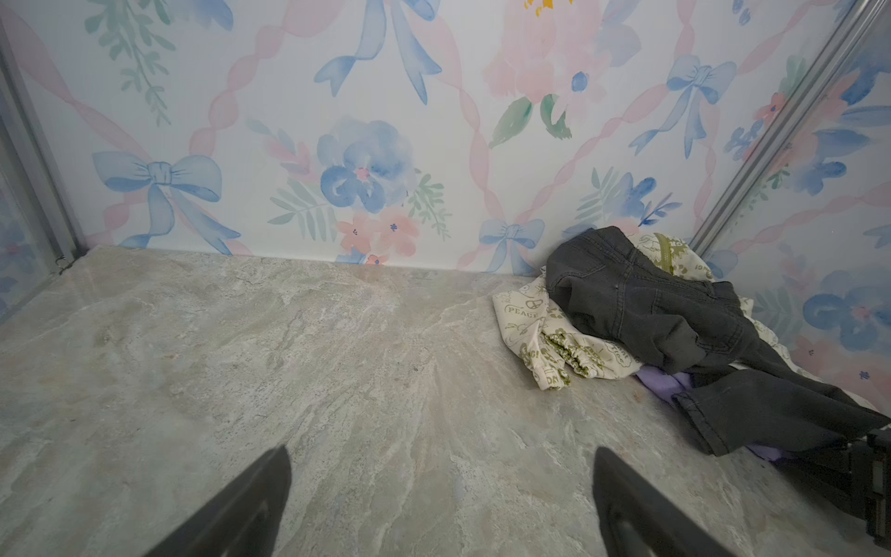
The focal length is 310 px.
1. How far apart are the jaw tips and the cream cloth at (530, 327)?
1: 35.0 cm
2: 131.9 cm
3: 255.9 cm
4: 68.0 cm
1
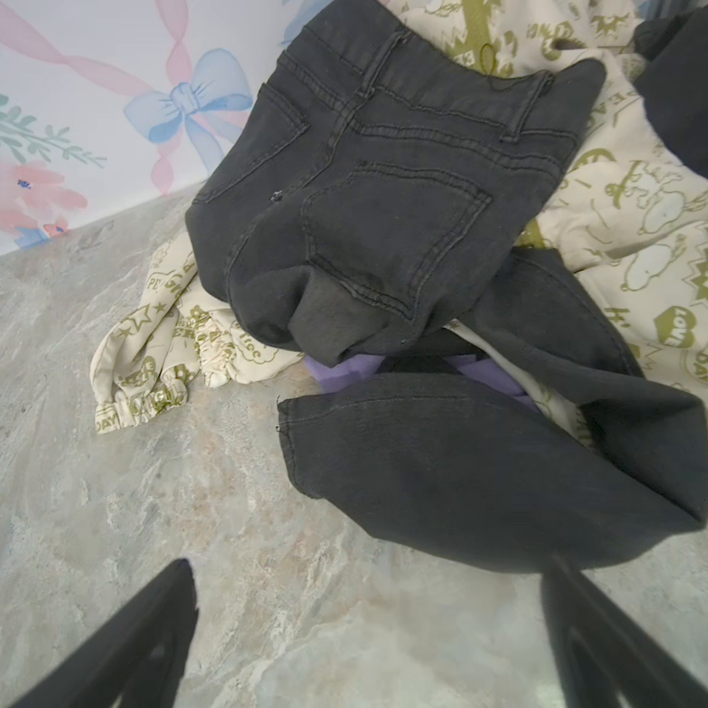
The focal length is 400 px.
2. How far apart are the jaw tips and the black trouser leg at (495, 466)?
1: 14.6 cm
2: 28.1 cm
1
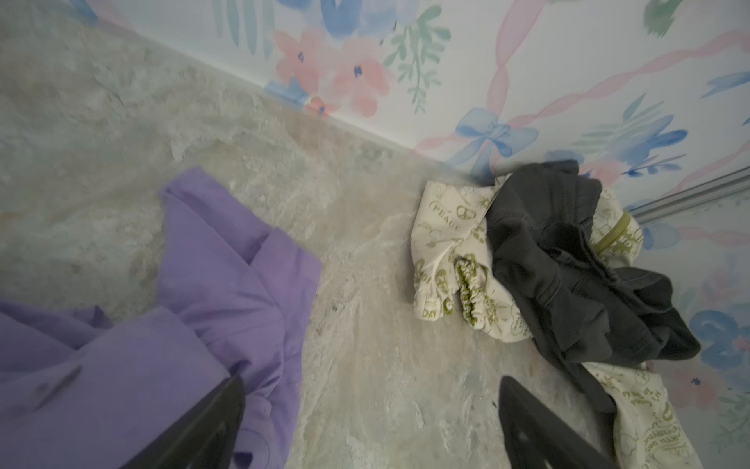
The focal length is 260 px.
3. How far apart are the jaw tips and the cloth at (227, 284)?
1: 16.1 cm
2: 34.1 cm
1
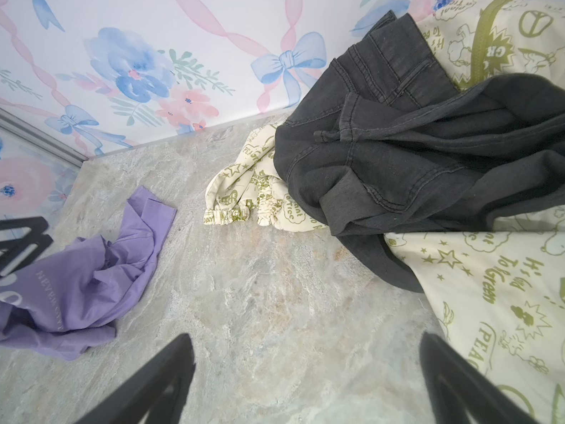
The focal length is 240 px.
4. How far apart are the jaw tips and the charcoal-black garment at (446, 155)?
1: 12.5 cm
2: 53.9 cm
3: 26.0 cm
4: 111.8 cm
3
